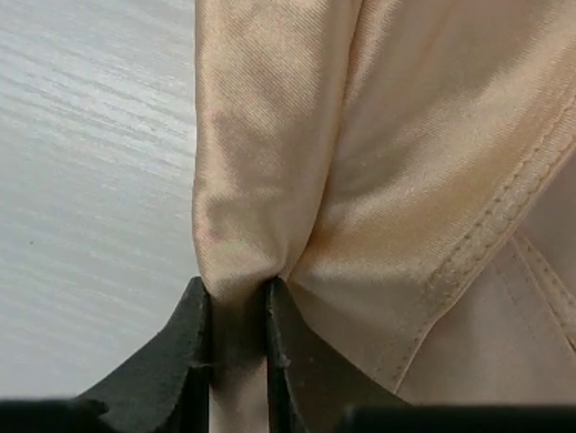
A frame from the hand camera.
Query: Could you estimate how far point (x=33, y=241) is from the camera in millimeters? Return JSON.
Result: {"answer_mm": 158}
Query: I wonder if point (x=20, y=261) is further away from the camera than point (x=294, y=16). Return JSON.
Result: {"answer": true}
Query: In this image, is point (x=395, y=85) over 60 mm away from the camera? Return JSON.
Result: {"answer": true}
